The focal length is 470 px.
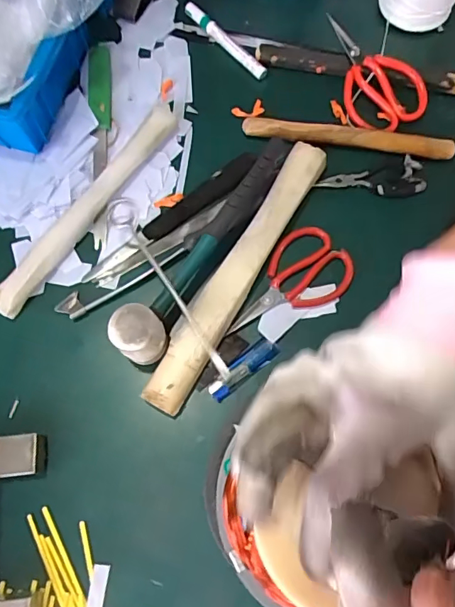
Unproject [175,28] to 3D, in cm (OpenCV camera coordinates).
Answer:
(-6.7, -35.3, 59.9)

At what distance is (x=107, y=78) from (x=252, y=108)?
188 mm

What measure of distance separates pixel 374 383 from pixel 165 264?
33.0cm

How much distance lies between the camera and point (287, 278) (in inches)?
20.27

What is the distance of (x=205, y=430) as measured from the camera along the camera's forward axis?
47.5 cm

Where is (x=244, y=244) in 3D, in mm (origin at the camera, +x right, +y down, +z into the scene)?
(19, -63, 502)

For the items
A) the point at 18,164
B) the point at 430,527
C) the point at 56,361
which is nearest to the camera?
the point at 430,527

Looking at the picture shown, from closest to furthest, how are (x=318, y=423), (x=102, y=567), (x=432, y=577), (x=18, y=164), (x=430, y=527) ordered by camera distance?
(x=432, y=577) → (x=430, y=527) → (x=318, y=423) → (x=102, y=567) → (x=18, y=164)

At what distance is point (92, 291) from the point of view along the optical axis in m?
0.514

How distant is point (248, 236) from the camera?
507 millimetres

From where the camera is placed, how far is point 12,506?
45.3 centimetres

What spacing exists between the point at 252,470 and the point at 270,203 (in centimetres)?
35.7

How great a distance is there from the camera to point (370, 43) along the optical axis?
0.646 meters

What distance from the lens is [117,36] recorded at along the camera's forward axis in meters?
0.592

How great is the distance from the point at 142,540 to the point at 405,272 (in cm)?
35.6

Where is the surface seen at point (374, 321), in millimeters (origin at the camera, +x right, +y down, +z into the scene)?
(83, 10, 262)

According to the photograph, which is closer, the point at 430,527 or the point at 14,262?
the point at 430,527

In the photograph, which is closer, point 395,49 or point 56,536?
point 56,536

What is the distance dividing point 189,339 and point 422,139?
363 millimetres

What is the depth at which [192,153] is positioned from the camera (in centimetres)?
55.6

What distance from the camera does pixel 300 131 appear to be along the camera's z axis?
1.800 feet

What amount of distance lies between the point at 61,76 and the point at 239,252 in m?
0.318

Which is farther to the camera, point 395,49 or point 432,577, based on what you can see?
point 395,49
